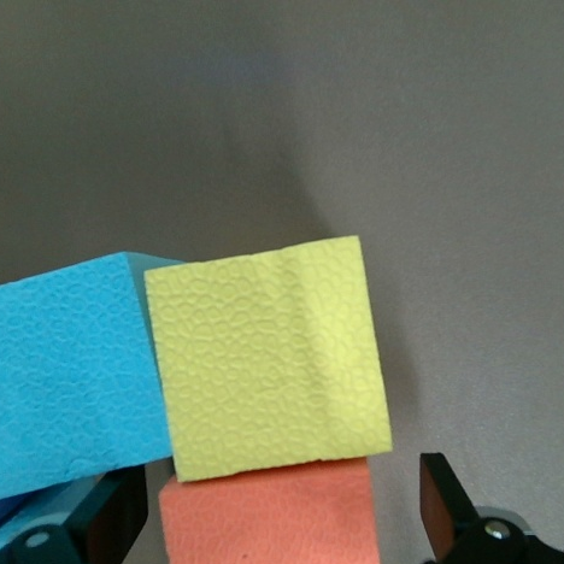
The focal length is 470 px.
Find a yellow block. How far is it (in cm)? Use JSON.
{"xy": [268, 356], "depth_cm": 12.5}
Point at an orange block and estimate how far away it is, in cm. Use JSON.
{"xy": [294, 521], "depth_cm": 12.4}
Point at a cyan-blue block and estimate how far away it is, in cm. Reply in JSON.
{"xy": [51, 350], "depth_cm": 12.5}
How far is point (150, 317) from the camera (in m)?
0.128
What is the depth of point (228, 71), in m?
0.189
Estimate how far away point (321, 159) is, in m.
0.187
